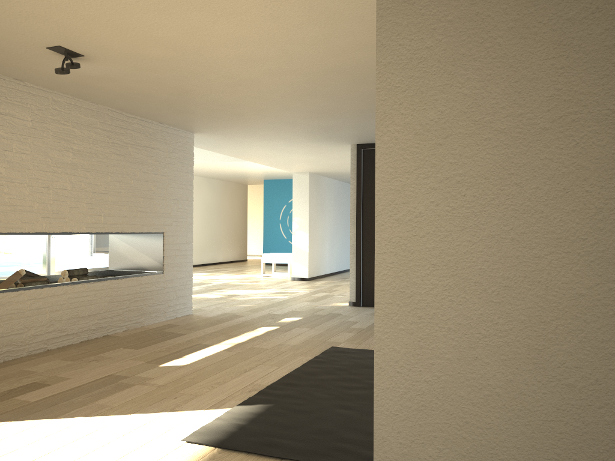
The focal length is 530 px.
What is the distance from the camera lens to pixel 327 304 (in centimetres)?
660

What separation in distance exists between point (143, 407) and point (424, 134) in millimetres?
2169

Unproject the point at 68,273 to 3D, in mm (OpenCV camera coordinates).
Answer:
(-2070, 432, 4617)

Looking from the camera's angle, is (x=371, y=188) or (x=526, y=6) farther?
(x=371, y=188)

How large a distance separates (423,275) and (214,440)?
4.74 feet

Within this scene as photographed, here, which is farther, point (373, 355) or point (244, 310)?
point (244, 310)

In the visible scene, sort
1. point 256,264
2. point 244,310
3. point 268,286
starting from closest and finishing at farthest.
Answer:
point 244,310
point 268,286
point 256,264

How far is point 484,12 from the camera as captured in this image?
1.23 meters

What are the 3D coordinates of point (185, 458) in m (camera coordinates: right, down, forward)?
(-0.49, 0.94, 2.12)

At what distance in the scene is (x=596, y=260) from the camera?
1.14 m

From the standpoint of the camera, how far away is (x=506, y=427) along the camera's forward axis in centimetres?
120

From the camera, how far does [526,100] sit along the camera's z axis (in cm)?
120

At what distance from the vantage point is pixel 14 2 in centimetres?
244

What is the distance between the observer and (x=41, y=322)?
154 inches

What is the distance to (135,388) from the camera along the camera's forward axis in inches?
120

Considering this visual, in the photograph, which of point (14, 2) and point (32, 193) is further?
point (32, 193)

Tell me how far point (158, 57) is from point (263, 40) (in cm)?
72

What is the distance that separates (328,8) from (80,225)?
111 inches

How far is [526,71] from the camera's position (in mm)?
1198

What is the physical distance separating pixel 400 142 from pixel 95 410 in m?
2.20

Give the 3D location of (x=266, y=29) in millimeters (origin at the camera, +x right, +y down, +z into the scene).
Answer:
(-212, -1005, 2750)

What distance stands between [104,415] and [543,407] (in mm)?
2151

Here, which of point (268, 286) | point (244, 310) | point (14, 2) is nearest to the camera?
point (14, 2)
